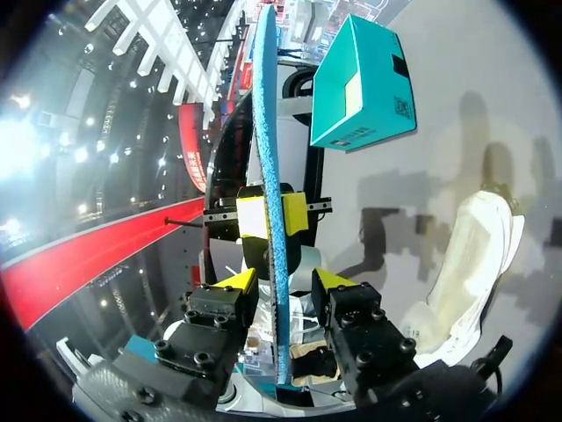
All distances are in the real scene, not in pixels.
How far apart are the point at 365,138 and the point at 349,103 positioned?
0.268 metres

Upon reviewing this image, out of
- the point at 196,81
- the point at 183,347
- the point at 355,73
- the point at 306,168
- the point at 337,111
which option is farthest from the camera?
the point at 196,81

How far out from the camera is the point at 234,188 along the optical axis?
2.701m

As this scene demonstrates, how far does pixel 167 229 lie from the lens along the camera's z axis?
511.8cm

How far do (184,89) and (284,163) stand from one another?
528.2cm

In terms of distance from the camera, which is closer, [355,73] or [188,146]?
[355,73]

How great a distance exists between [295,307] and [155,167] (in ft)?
18.345

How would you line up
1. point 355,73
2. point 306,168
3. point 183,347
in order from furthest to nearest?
1. point 306,168
2. point 355,73
3. point 183,347

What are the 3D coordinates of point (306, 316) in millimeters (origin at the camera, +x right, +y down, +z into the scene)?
(154, 806, 1132)

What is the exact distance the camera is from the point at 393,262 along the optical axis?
35.1 centimetres

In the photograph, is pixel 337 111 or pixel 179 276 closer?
pixel 337 111

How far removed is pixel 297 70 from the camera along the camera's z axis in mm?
2447

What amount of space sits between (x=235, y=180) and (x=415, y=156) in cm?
258.5

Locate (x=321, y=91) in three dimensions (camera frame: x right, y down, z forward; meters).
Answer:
(0.141, -0.425, 0.617)

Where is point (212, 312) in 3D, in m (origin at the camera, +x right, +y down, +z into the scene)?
(-0.035, 0.053, 0.074)

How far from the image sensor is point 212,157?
2477mm

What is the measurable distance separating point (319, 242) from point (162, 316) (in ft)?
23.787

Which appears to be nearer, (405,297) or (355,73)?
(405,297)

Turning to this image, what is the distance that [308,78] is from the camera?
246.8cm

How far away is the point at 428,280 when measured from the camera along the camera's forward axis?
23.8 centimetres

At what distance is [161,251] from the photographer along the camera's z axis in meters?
5.036

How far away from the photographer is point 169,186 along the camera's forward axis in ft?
16.888

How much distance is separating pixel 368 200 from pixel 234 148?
240.6cm
